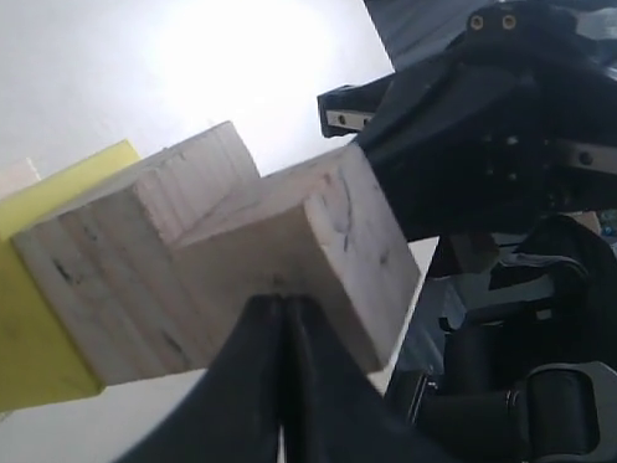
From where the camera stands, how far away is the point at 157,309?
0.504ft

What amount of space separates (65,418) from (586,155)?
272 mm

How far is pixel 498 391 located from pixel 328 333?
495mm

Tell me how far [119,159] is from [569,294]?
1316 millimetres

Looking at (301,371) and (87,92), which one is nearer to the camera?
(301,371)

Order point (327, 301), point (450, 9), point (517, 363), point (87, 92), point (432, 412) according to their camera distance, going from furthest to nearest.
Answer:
point (450, 9) > point (517, 363) > point (432, 412) > point (87, 92) > point (327, 301)

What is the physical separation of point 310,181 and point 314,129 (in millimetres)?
493

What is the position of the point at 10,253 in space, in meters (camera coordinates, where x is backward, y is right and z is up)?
(-0.168, -0.082, -0.006)

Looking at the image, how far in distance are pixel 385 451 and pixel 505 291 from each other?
1.464 metres

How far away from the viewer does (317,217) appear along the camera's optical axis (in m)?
0.124

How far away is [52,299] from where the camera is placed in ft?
0.558

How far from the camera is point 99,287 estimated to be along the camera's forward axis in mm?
160

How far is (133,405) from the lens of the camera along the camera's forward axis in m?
0.355

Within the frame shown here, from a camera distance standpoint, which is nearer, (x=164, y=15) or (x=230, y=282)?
(x=230, y=282)

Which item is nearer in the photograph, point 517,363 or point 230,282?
point 230,282

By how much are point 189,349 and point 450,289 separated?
5.723 ft

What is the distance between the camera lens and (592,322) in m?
1.326

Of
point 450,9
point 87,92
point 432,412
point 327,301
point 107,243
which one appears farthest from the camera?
point 450,9

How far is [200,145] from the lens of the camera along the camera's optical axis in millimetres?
163

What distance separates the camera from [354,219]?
13.6 cm

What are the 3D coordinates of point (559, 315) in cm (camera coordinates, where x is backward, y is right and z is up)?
(-138.5, 54.3, -18.0)

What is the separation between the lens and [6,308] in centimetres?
17.7

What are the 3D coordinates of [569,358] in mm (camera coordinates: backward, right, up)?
(-1336, 540, -260)
